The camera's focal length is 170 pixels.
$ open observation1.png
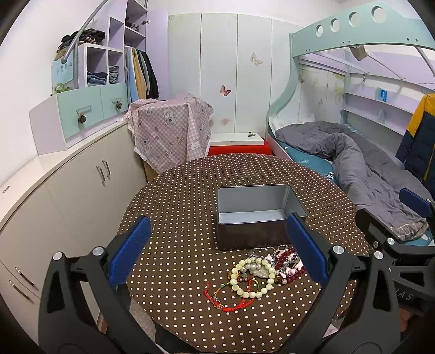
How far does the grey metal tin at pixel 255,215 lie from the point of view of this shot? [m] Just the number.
0.327
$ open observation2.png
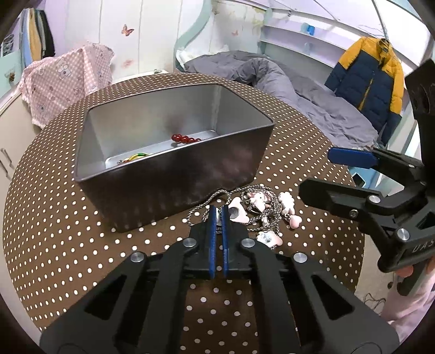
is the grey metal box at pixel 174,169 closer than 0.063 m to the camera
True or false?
false
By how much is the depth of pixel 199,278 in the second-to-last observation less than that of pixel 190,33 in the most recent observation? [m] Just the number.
1.079
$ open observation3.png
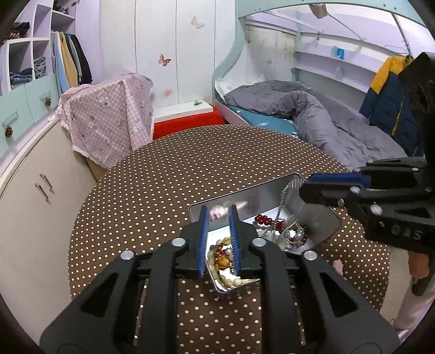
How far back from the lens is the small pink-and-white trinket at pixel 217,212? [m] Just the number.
0.186
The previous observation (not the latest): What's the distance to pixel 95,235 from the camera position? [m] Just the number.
0.104
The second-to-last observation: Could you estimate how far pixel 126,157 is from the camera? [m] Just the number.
0.165
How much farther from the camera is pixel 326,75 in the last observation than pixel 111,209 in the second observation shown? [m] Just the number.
1.267
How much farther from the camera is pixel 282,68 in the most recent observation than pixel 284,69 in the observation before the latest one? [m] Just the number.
0.559
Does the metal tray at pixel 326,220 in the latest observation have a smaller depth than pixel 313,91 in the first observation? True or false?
true
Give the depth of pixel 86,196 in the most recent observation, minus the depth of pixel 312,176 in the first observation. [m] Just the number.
0.379
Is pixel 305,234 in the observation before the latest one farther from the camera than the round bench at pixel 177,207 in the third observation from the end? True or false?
false
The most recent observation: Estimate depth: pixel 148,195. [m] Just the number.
0.259
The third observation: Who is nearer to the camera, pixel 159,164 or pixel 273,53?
pixel 159,164
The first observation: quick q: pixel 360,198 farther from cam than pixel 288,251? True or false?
true
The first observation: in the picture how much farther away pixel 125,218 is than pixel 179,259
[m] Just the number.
0.078
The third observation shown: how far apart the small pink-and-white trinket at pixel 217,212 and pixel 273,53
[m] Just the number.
2.112
